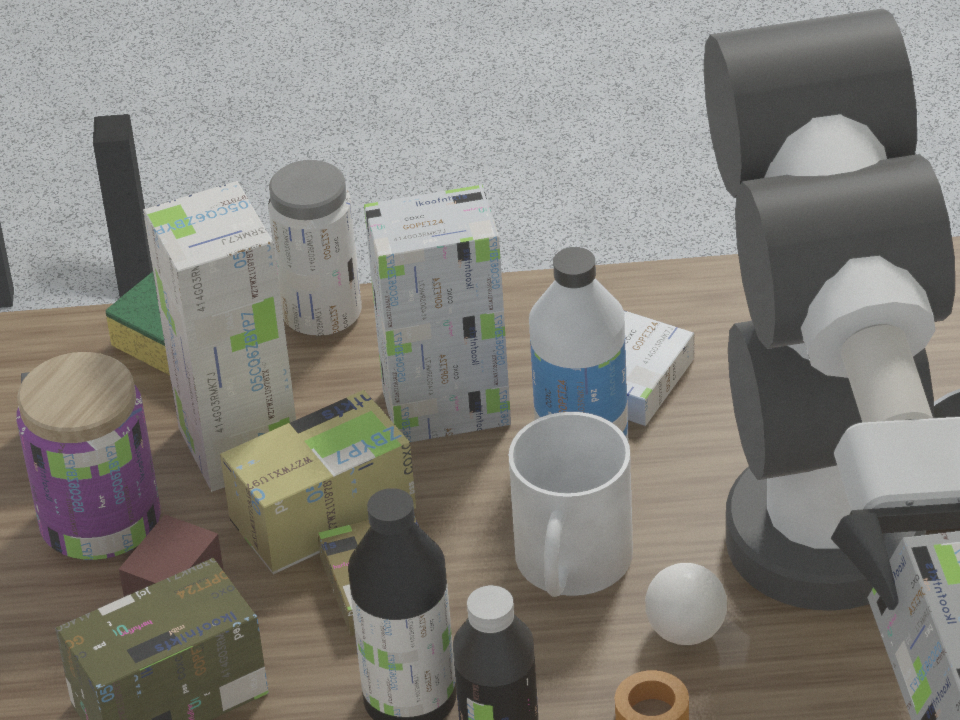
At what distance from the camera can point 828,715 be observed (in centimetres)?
212.7

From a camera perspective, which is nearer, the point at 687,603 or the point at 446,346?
the point at 687,603

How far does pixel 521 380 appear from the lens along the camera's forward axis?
2390mm

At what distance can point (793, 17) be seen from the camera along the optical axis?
13.845ft

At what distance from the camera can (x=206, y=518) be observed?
7.542 ft

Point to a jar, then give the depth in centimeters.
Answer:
(87, 455), 219.7 centimeters

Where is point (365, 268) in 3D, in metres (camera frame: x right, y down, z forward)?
(-0.142, -0.113, 3.884)

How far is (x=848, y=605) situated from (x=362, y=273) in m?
1.756

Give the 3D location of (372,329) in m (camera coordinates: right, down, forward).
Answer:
(-0.084, -0.024, 2.443)

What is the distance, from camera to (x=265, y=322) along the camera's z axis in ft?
7.334

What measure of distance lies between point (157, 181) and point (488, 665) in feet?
6.793

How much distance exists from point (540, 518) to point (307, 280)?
12.81 inches

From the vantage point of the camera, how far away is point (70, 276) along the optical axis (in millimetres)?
3903

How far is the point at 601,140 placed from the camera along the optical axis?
404.6 cm

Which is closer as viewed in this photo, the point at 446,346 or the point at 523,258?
the point at 446,346

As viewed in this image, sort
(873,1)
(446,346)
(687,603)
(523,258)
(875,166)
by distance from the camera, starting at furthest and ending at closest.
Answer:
(873,1)
(523,258)
(446,346)
(687,603)
(875,166)

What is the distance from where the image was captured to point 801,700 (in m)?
2.139

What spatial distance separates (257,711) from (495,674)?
0.646 ft
